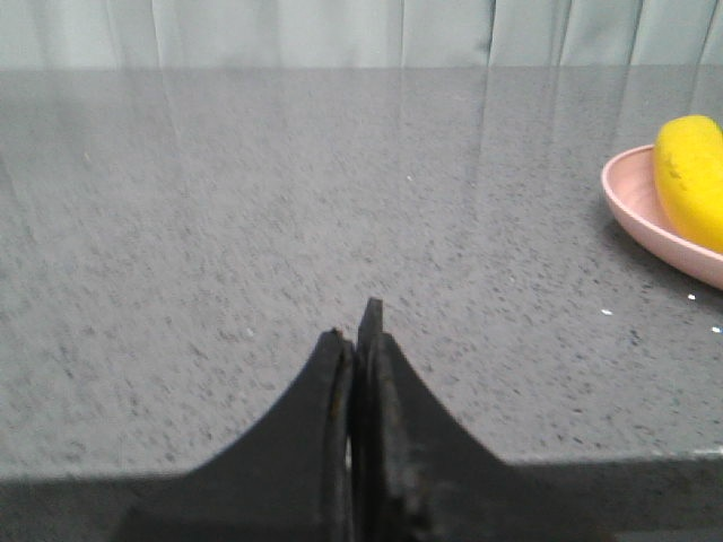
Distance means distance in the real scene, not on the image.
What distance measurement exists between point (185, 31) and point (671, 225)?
621mm

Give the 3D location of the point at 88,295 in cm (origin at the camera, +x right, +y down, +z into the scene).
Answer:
(-13.0, 2.3, 26.5)

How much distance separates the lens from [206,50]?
719 mm

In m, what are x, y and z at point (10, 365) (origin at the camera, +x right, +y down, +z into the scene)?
(-0.140, 0.047, 0.222)

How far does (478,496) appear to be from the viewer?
6.3 centimetres

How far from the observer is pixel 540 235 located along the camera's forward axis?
1.034 feet

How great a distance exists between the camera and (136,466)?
0.178 meters

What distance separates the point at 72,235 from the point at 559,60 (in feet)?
2.120

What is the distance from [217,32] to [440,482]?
73.7 centimetres

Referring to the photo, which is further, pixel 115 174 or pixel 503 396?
pixel 115 174

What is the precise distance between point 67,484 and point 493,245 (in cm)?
22.3

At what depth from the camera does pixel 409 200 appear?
0.359m

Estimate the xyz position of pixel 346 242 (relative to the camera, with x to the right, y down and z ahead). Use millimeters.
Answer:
(-9, -2, 309)

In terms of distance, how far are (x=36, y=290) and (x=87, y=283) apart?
23 mm

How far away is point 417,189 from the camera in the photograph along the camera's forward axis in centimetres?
37.6

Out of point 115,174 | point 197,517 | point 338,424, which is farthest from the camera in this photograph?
point 115,174

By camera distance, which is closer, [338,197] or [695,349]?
[695,349]

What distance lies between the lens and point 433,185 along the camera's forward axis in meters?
0.382

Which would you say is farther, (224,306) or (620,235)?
(620,235)

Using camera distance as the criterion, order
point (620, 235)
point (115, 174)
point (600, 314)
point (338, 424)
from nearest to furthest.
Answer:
point (338, 424) → point (600, 314) → point (620, 235) → point (115, 174)

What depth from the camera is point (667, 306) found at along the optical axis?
25.3 centimetres

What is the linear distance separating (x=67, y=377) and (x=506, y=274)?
0.200m

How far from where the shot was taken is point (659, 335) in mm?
234
